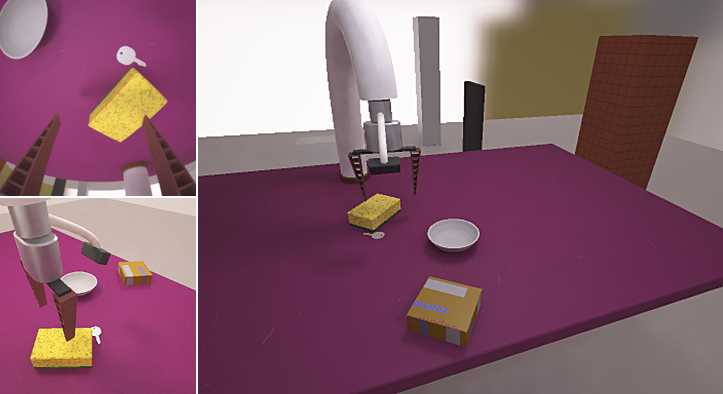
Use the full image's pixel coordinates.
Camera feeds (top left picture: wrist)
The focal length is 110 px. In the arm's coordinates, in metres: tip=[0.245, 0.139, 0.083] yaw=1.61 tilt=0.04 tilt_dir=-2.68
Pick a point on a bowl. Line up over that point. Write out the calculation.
Bowl: pixel (22, 23)
Spot straight below the gripper: (101, 110)
Error right in the image: about -0.137 m
Error up in the image: about 0.136 m
Image right, in the arm's axes = (cos(yaw), sin(yaw)) = (cos(1.61), sin(1.61)) = (-0.039, 0.999)
Image up, in the arm's axes = (-sin(yaw), cos(yaw)) = (-0.999, -0.039)
Move = error right * image right + error up * image up = -0.137 * (-0.039, 0.999) + 0.136 * (-0.999, -0.039) = (-0.131, -0.142) m
Target = tip + move = (0.245, 0.139) + (-0.131, -0.142) = (0.114, -0.003) m
Distance to move = sqrt((-0.131)^2 + (-0.142)^2) = 0.193 m
Lined up before the move (within 0.02 m)? 0.193 >= 0.02, so no
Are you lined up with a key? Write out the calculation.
Key: pixel (128, 56)
Spot straight below the gripper: (101, 110)
Error right in the image: about 0.036 m
Error up in the image: about 0.073 m
Image right, in the arm's axes = (cos(yaw), sin(yaw)) = (cos(1.61), sin(1.61)) = (-0.039, 0.999)
Image up, in the arm's axes = (-sin(yaw), cos(yaw)) = (-0.999, -0.039)
Move = error right * image right + error up * image up = 0.036 * (-0.039, 0.999) + 0.073 * (-0.999, -0.039) = (-0.074, 0.033) m
Target = tip + move = (0.245, 0.139) + (-0.074, 0.033) = (0.171, 0.172) m
Distance to move = sqrt((-0.074)^2 + 0.033^2) = 0.081 m
Lined up (within 0.02 m)? 0.081 >= 0.02, so no
